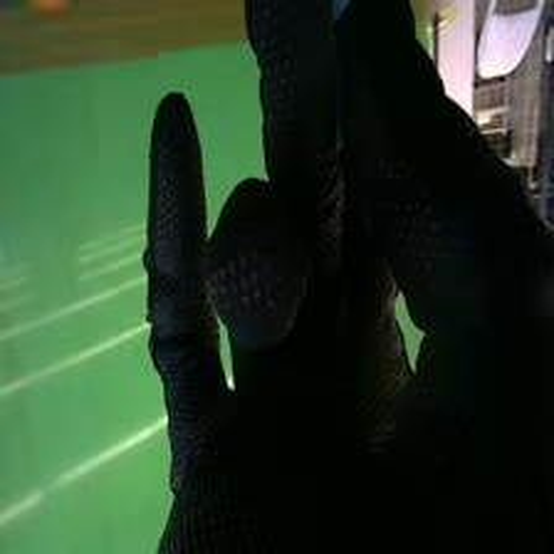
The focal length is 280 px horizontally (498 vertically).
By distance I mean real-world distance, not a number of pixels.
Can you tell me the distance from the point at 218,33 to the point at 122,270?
0.508m

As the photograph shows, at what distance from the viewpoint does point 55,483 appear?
2.252 ft

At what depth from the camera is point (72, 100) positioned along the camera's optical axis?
0.599 meters

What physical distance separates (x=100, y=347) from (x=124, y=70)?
0.376 meters

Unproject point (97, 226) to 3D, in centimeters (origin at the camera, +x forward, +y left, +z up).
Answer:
(64.6, 42.4, 6.3)

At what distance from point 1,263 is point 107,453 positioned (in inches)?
13.27

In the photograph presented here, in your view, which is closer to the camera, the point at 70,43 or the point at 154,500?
the point at 70,43

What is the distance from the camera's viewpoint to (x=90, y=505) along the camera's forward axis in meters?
0.721

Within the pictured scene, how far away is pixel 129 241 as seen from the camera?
0.676 meters

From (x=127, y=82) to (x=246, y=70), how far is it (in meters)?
0.289

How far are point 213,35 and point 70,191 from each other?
0.500 meters

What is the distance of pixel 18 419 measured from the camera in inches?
25.16

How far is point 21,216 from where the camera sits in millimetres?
592

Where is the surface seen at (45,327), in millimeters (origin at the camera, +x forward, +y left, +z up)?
(635, 537, -69)

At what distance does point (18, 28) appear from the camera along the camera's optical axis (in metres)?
0.217

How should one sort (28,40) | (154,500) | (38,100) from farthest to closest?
1. (154,500)
2. (38,100)
3. (28,40)

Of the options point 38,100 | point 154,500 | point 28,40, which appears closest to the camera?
point 28,40

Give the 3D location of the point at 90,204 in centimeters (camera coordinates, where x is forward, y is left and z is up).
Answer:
(63.5, 43.4, 9.1)

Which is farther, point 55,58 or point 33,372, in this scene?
point 33,372

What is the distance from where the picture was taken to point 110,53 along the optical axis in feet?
0.934

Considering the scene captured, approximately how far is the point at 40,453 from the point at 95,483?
0.126 meters

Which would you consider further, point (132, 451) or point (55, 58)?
point (132, 451)

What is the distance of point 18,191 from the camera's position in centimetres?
58.5
